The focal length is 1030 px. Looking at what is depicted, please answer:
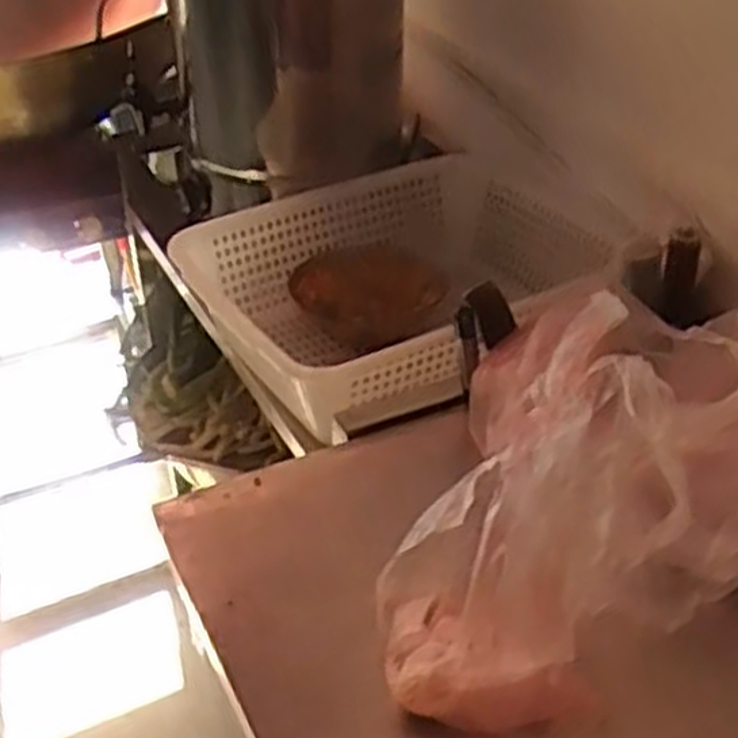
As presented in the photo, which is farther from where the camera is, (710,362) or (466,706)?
(710,362)

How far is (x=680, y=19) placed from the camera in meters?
1.071

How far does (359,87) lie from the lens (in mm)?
1239

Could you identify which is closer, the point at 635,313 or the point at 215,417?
the point at 635,313

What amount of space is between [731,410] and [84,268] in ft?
6.623

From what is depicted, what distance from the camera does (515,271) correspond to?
50.98 inches

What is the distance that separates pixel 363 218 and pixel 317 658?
2.180 ft

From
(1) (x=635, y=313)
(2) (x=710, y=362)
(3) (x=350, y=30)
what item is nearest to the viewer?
(2) (x=710, y=362)

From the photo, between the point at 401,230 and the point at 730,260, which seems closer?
the point at 730,260

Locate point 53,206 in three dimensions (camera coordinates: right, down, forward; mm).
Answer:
(-493, -254, 1599)

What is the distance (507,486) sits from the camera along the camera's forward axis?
58.7 centimetres

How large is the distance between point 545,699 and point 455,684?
2.35 inches

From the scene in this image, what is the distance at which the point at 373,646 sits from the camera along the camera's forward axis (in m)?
0.691

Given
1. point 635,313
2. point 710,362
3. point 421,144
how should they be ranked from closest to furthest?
point 710,362 → point 635,313 → point 421,144

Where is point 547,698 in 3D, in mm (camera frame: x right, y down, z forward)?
(110, 202, 637)

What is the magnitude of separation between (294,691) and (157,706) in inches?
38.89

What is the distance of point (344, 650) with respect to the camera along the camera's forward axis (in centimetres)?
69.0

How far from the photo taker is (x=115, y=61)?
1.349 metres

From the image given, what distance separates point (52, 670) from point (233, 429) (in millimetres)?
597

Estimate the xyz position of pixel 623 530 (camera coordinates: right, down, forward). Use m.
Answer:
(0.143, 0.090, 0.582)

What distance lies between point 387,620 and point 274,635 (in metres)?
0.080

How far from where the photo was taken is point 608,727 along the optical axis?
0.635 meters

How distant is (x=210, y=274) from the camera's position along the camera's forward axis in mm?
1182
